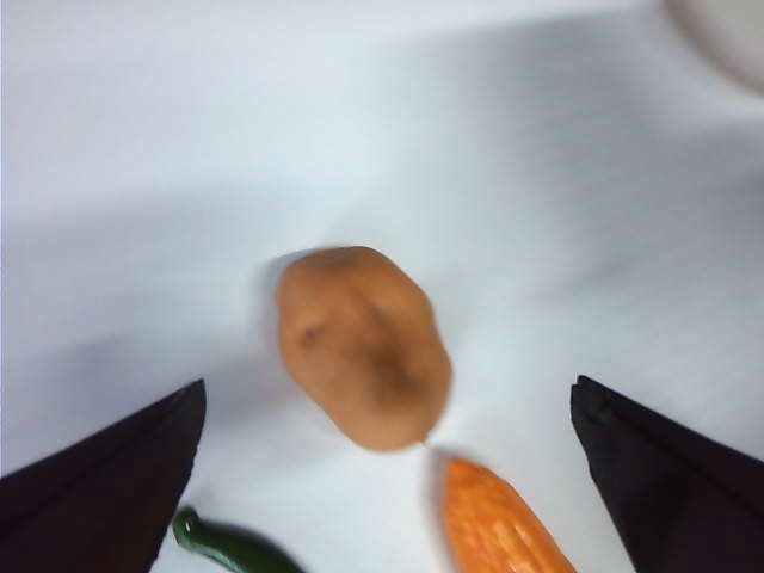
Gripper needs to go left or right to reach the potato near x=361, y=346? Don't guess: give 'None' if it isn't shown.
left
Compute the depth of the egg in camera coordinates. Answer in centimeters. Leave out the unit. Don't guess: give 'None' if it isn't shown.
None
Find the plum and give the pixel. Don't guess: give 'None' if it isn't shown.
None
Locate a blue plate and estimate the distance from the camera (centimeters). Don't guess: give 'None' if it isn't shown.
None
